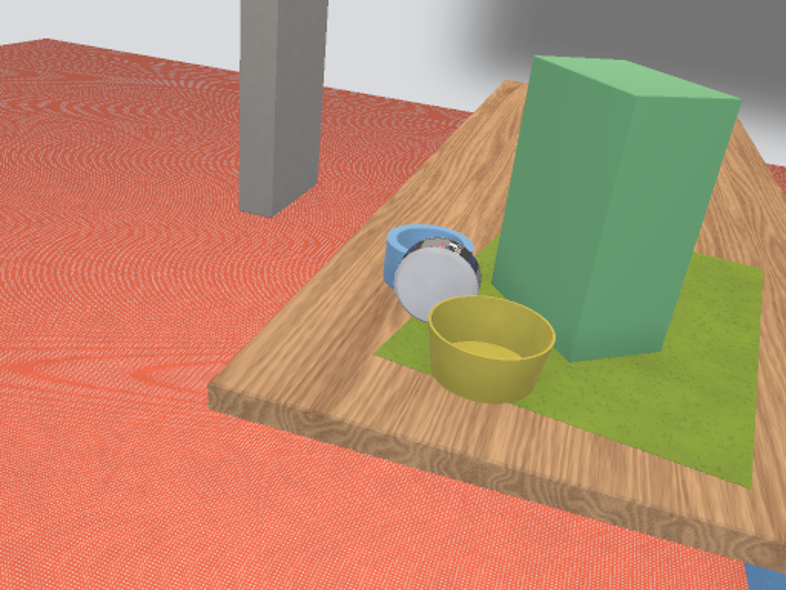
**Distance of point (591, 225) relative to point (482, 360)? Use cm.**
17

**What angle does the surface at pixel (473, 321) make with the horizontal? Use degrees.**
81

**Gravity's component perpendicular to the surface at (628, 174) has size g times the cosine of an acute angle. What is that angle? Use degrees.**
90

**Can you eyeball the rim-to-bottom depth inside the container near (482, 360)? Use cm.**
5

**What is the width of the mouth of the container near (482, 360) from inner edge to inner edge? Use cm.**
11

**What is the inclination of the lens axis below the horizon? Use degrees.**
27

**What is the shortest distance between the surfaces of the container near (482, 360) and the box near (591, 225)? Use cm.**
4

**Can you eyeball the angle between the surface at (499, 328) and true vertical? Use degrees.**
9

